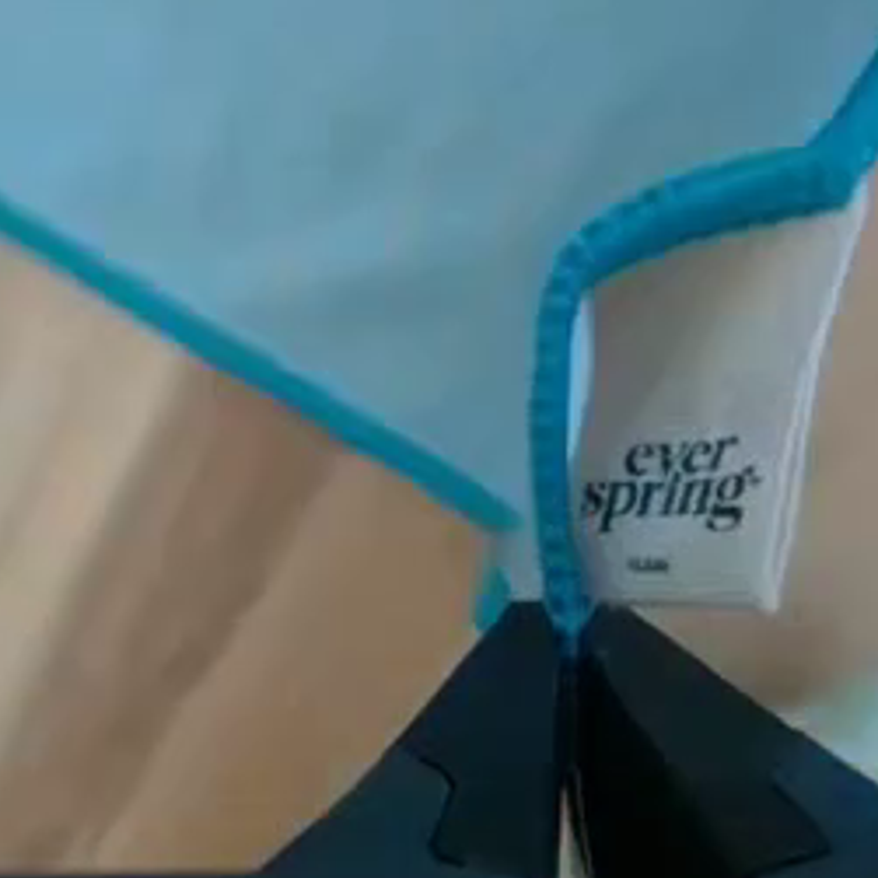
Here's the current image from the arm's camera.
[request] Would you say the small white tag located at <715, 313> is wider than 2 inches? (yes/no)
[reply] no
